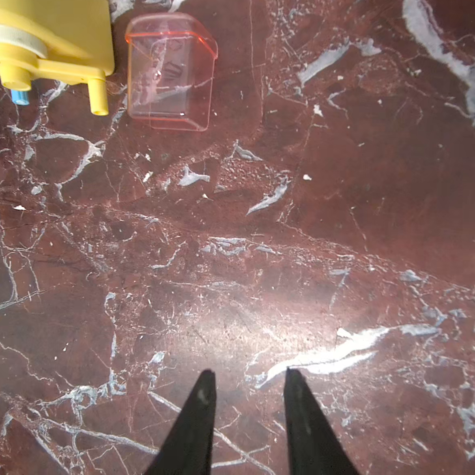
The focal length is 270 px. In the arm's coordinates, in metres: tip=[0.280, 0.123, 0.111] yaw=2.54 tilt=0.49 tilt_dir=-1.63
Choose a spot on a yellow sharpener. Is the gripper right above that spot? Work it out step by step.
Yellow sharpener: at (35, 26)
Going straight down, the gripper lands at: (288, 298)
Offset right in the image ≈ -0.136 m
Offset up in the image ≈ 0.154 m
Image right, in the arm's axes = (cos(yaw), sin(yaw)) = (cos(2.54), sin(2.54)) = (-0.824, 0.566)
Image up, in the arm's axes = (-sin(yaw), cos(yaw)) = (-0.566, -0.824)
Move = offset right · image right + offset up · image up = -0.136 · (-0.824, 0.566) + 0.154 · (-0.566, -0.824) = (0.025, -0.204) m
Goal = tip + move = (0.280, 0.123) + (0.025, -0.204) = (0.305, -0.081) m
Length of the move = √(0.025² + (-0.204)²) = 0.206 m
Lined up (within 0.02 m)? 0.206 ≥ 0.02, so no
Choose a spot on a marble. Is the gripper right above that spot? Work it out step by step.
Marble: at (371, 241)
Going straight down, the gripper lands at: (288, 298)
Offset right in the image ≈ 0.054 m
Offset up in the image ≈ 0.040 m
Image right, in the arm's axes = (cos(yaw), sin(yaw)) = (cos(2.54), sin(2.54)) = (-0.824, 0.566)
Image up, in the arm's axes = (-sin(yaw), cos(yaw)) = (-0.566, -0.824)
Move = offset right · image right + offset up · image up = 0.054 · (-0.824, 0.566) + 0.040 · (-0.566, -0.824) = (-0.067, -0.002) m
Goal = tip + move = (0.280, 0.123) + (-0.067, -0.002) = (0.213, 0.121) m
Length of the move = √((-0.067)² + (-0.002)²) = 0.067 m
Lined up (within 0.02 m)? 0.067 ≥ 0.02, so no
